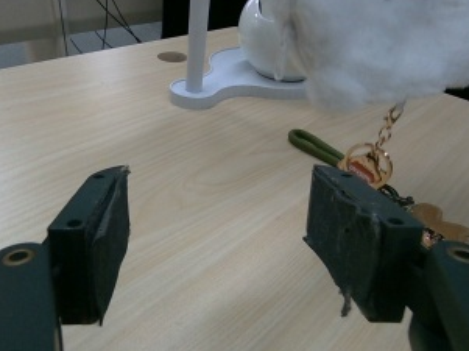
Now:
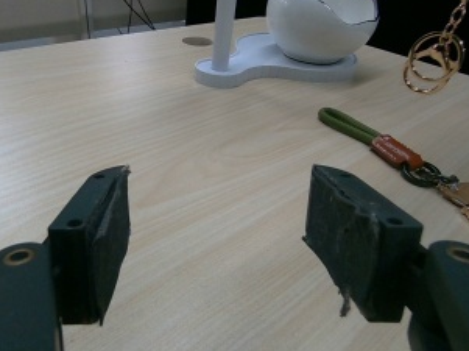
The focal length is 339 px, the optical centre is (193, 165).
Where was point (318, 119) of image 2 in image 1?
[288, 141]
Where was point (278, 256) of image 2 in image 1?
[248, 288]
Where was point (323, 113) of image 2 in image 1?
[292, 135]
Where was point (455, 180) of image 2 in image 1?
[411, 201]
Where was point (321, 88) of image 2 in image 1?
[292, 106]
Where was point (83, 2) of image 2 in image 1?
[57, 5]
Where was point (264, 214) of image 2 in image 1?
[235, 245]
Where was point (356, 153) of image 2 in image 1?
hidden
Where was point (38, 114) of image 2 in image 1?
[15, 145]
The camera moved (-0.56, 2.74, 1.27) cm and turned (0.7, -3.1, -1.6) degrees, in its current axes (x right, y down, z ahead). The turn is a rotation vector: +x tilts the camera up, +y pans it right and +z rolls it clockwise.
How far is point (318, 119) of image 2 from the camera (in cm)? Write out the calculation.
Match in image 1: (288, 141)
Lens distortion: small
Corrected for the turn = (288, 141) rotated by (-0.7, 3.1, 1.6) degrees = (309, 148)
Disparity in y = 148 − 119 = 29 px
Pixels from centre = 148 − 165 = -17 px
Depth = (focal length × move down − pixels from centre × move ahead) / disparity = (339 × 2.74 − (-17) × 1.27) / 29 = (928.86 − (-21.59)) / 29 = 950.45 / 29 = 32.8 cm
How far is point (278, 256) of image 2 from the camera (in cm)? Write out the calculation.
Match in image 1: (248, 288)
Lens distortion: small
Corrected for the turn = (248, 288) rotated by (-0.7, 3.1, 1.6) degrees = (264, 296)
Disparity in y = 296 − 256 = 40 px
Pixels from centre = 296 − 165 = 131 px
Depth = (focal length × move down − pixels from centre × move ahead) / disparity = (339 × 2.74 − 131 × 1.27) / 40 = (928.86 − 166.37) / 40 = 762.49 / 40 = 19.1 cm
